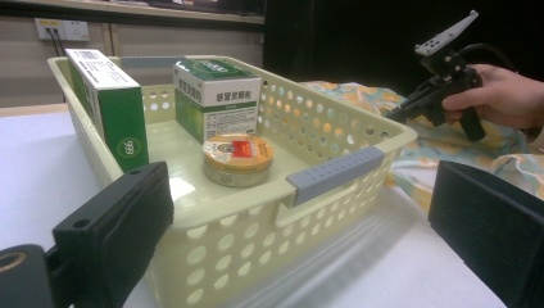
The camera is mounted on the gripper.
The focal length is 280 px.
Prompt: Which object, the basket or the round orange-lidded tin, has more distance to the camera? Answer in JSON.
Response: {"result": "round orange-lidded tin"}

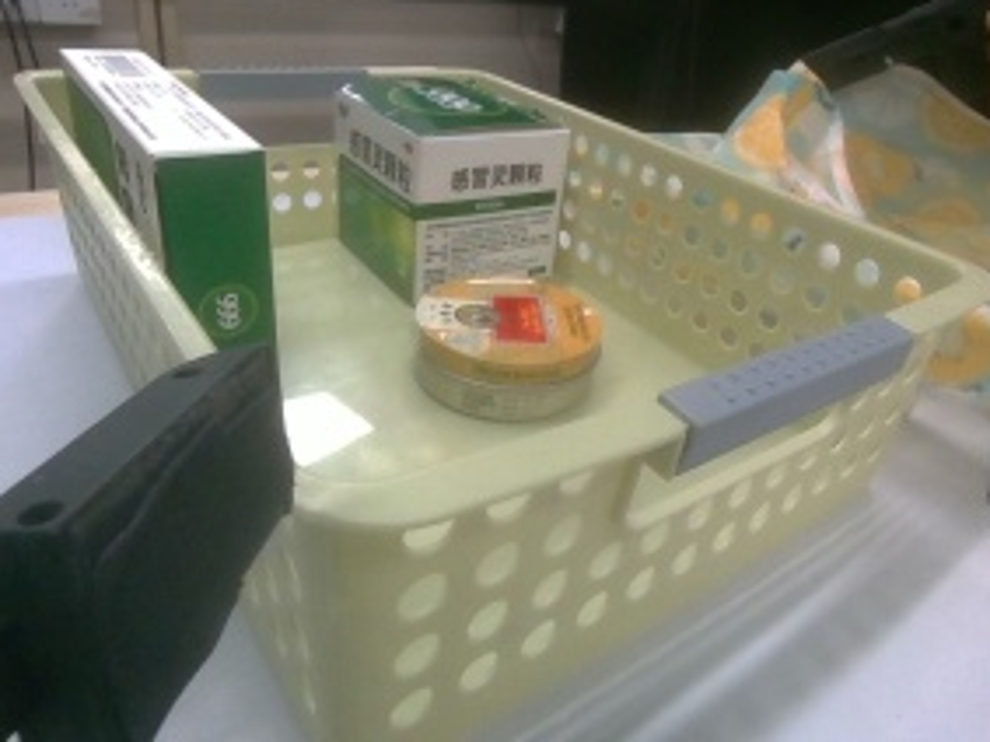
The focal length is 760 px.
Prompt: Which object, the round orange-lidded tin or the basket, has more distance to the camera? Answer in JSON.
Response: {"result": "round orange-lidded tin"}

